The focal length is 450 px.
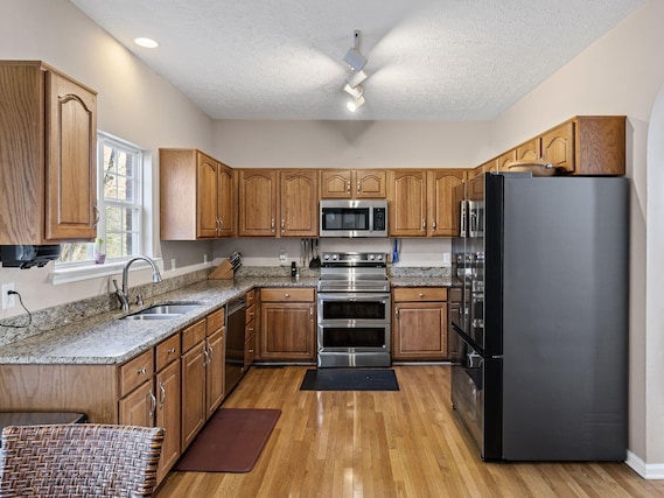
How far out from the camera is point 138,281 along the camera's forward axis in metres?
3.43

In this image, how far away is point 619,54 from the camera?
2761 mm

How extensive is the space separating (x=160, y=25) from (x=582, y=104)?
2938 mm

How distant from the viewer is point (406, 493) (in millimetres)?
2369

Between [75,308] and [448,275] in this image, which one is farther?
[448,275]

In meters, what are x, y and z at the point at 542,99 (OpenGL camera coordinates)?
(1.82, 1.30, -3.85)

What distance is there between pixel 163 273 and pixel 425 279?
2.70 metres

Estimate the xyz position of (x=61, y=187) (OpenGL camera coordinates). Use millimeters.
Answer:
(-1187, 272, -2020)

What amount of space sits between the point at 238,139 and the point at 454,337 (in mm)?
3401

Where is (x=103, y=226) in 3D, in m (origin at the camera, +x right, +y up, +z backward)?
(-1.59, 0.15, -3.20)

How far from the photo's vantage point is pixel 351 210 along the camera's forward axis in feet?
16.1

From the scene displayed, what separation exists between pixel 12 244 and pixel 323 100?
125 inches

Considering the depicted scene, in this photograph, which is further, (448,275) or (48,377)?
(448,275)

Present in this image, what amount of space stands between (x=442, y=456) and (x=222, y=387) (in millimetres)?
1711

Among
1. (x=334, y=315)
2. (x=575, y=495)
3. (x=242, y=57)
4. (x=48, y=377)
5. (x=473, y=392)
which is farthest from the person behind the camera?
(x=334, y=315)

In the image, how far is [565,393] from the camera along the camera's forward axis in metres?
2.63

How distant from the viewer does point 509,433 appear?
266 centimetres

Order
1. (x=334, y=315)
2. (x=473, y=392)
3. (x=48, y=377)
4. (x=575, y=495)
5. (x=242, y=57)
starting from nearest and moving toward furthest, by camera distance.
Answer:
(x=48, y=377) → (x=575, y=495) → (x=473, y=392) → (x=242, y=57) → (x=334, y=315)

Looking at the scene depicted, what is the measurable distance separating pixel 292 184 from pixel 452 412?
285 cm

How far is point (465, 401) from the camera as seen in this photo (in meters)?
3.09

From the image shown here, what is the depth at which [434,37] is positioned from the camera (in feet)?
9.86

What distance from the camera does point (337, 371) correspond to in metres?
4.53

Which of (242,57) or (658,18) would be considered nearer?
(658,18)
